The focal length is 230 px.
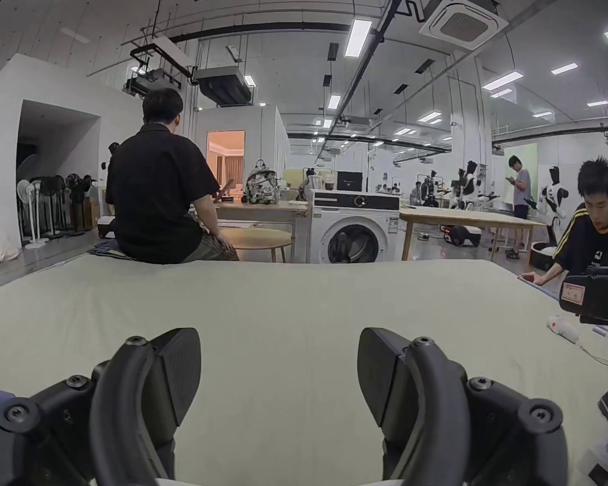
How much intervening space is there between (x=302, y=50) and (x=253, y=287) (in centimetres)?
768.2

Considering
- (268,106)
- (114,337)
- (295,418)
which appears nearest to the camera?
(295,418)

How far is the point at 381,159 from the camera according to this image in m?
7.736

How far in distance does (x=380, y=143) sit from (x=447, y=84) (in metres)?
3.151

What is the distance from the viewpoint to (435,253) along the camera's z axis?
348.0cm

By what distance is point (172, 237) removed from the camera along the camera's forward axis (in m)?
0.840

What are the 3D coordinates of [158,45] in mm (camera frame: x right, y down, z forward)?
(-2354, -3322, 2455)

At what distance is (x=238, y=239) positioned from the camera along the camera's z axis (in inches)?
71.03

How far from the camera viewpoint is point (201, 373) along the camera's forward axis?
0.347 m

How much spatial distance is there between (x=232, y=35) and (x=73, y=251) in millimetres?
6357

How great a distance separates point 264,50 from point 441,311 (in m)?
7.833

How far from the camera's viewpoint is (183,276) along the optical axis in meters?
0.719

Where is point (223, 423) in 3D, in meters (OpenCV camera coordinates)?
(-0.105, 0.263, 0.261)

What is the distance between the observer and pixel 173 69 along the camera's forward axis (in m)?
4.221

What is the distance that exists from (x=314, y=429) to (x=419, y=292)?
0.593 m

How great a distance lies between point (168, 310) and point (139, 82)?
6.012 meters

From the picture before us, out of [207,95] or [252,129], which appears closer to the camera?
[207,95]

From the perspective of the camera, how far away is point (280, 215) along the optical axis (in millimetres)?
1625

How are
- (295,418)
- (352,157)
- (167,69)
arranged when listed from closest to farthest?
(295,418) → (167,69) → (352,157)

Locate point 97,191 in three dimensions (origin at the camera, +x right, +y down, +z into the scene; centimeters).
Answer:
(-404.7, -95.7, 331.8)

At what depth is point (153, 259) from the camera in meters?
0.793

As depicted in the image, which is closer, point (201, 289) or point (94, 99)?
point (201, 289)

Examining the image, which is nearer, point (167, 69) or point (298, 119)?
point (167, 69)
